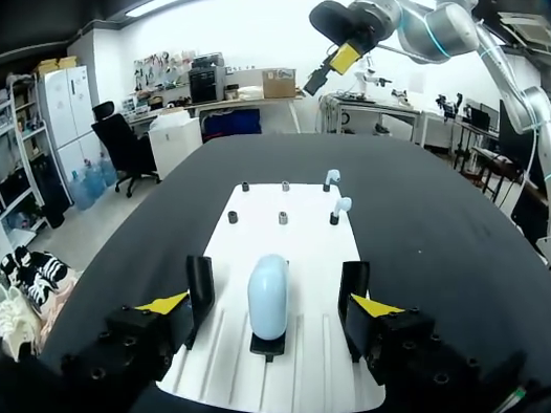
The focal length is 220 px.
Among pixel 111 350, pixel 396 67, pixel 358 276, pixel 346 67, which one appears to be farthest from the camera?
pixel 396 67

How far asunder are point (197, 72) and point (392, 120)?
102.65 inches

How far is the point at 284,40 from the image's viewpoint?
2.311 metres

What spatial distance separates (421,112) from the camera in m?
2.184

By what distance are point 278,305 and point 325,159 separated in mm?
386

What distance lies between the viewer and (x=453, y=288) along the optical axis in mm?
161

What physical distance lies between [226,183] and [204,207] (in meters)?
0.076

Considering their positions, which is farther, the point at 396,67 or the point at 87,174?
the point at 396,67

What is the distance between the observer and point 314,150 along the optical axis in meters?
0.513

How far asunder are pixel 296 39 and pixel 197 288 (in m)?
3.129

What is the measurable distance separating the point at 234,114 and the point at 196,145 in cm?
66.1

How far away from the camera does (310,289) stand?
0.584 feet

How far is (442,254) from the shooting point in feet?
0.673

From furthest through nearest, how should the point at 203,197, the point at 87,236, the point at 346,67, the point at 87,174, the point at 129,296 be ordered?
the point at 87,174 > the point at 87,236 > the point at 203,197 > the point at 346,67 > the point at 129,296

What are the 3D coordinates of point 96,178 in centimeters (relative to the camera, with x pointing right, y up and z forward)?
(-223.1, 37.8, 209.2)

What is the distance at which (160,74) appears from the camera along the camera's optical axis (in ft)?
8.516

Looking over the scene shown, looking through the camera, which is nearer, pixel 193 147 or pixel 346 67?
pixel 346 67

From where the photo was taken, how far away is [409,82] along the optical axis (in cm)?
220.2

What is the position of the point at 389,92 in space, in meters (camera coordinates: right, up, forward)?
(1.451, 1.467, 2.290)

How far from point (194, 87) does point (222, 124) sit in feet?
2.017

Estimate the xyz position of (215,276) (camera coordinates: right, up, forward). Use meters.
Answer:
(-0.056, -0.065, 0.194)

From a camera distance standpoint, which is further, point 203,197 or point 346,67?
point 203,197

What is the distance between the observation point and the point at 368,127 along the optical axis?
2.801 metres
